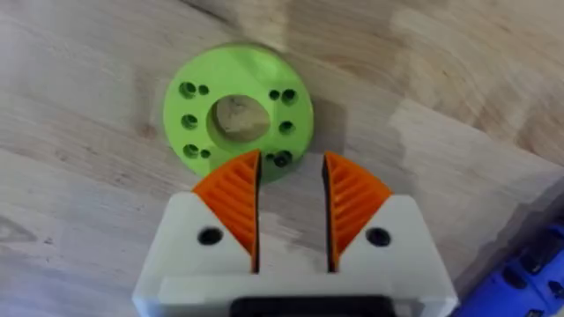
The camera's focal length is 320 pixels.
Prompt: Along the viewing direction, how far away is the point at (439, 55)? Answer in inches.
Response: ~7.6 inches

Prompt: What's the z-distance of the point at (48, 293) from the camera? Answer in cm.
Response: ~28.1 centimetres

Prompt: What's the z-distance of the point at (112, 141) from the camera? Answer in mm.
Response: ~217 millimetres

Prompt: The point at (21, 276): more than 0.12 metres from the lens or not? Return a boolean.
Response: True

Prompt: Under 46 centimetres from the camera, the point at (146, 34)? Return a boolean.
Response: True

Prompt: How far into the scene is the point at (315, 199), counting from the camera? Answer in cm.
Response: ~23.9 centimetres

